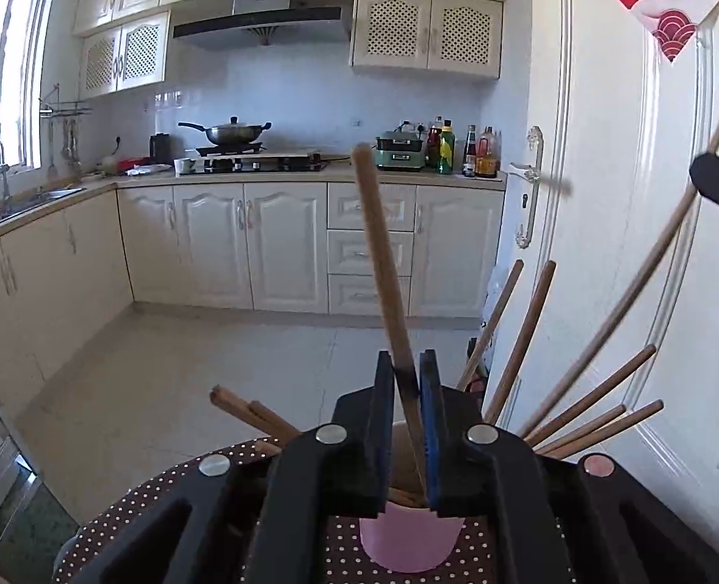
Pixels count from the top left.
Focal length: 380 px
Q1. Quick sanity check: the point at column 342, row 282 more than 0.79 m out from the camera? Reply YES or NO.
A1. YES

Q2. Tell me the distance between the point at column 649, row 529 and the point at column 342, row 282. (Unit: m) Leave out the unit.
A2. 1.7

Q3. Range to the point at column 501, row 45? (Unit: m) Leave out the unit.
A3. 1.4

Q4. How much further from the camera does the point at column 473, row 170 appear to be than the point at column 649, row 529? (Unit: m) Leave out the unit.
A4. 1.6

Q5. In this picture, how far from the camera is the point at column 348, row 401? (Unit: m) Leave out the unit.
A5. 0.1

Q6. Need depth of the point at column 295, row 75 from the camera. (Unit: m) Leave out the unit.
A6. 1.8

